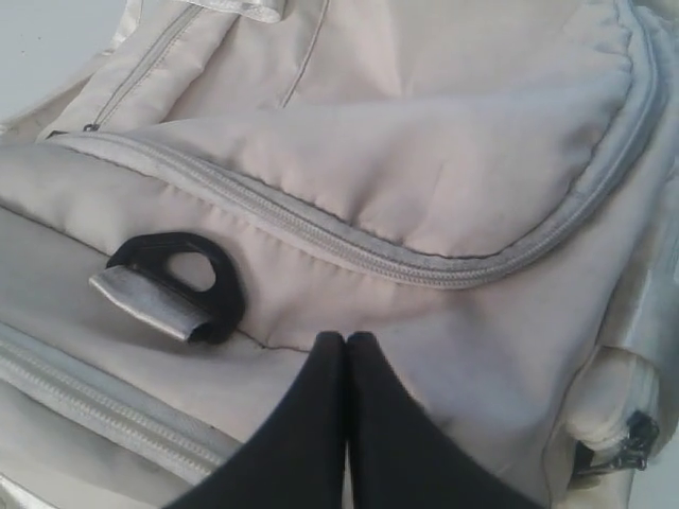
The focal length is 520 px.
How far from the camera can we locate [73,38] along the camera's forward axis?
1.682ft

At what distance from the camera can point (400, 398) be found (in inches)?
3.44

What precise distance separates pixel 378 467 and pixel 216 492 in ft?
0.067

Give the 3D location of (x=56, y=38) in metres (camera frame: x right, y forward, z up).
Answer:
(-0.273, 0.513, 0.187)

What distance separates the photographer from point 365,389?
9.0cm

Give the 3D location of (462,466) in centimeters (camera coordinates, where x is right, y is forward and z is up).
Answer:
(1.6, 6.9, -3.1)

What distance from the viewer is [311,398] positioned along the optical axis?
8.7 centimetres

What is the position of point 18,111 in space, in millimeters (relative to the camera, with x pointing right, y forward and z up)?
(-276, 457, 103)

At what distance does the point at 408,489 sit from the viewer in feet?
0.205

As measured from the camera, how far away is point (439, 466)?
0.068m

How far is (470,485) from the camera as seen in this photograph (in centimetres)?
6.3

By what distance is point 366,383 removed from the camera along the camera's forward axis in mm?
91

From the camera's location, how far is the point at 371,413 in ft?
0.271
